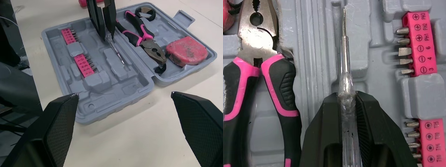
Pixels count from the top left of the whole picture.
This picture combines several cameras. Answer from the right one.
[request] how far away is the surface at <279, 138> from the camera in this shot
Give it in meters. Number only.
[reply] 0.112
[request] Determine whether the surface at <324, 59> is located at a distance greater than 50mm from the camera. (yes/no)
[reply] yes
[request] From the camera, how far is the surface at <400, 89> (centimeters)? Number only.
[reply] 11.2
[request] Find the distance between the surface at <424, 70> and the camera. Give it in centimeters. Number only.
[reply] 10.8
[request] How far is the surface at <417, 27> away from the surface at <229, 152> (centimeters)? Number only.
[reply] 15.8
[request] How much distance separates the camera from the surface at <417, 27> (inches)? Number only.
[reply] 4.3
